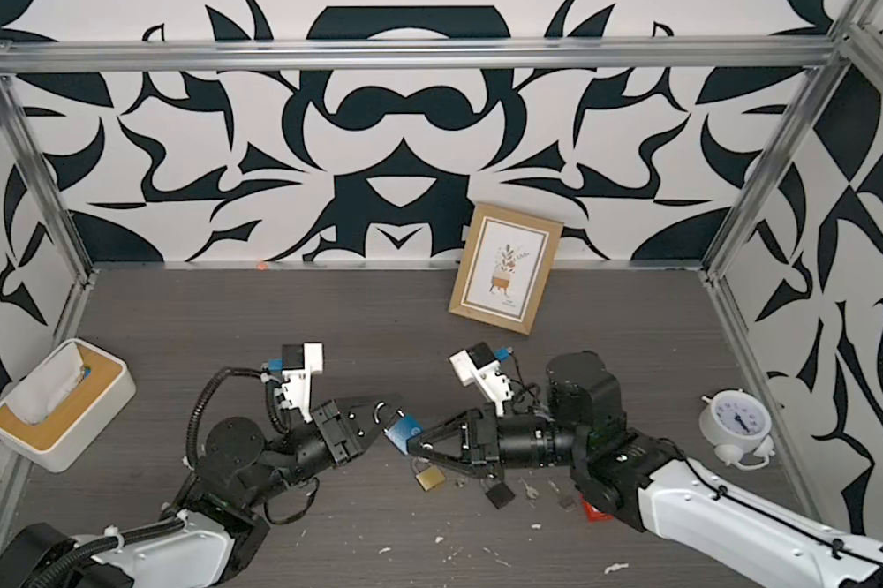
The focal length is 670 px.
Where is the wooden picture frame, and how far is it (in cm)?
(506, 263), 111.7 cm
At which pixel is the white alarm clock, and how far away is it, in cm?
(737, 425), 100.1 cm
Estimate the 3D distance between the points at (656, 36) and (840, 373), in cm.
55.1
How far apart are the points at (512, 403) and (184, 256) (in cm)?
76.5
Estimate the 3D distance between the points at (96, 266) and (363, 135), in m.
0.57
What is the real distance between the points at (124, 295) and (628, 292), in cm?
94.0
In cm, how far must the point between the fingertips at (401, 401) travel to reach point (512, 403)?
12.4
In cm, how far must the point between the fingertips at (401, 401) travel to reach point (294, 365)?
12.7
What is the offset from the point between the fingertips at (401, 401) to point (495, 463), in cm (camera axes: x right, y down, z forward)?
9.3, 5.7, -7.6
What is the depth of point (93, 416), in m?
0.97
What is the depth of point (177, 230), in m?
1.23
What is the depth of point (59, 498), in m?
0.96
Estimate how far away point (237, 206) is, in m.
1.18
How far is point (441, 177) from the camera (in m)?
1.16
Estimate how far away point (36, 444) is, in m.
0.94
